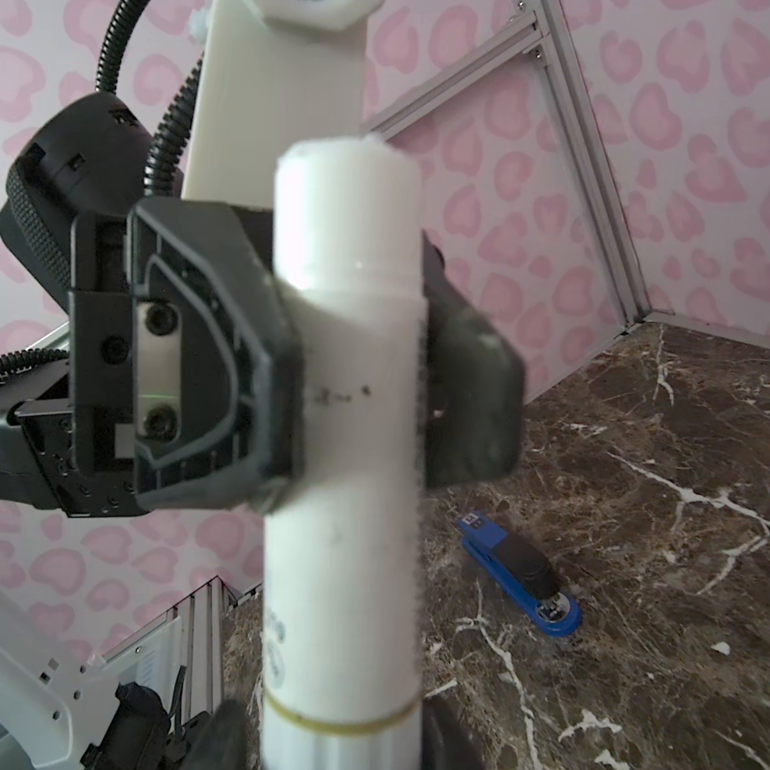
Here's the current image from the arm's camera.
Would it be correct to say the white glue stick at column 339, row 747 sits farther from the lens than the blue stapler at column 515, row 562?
no
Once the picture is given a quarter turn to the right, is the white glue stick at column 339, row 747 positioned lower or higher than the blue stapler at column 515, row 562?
higher
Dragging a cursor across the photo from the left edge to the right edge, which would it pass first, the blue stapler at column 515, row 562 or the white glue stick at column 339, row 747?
the white glue stick
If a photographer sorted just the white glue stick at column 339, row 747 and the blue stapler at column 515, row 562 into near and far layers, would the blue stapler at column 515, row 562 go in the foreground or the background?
the background
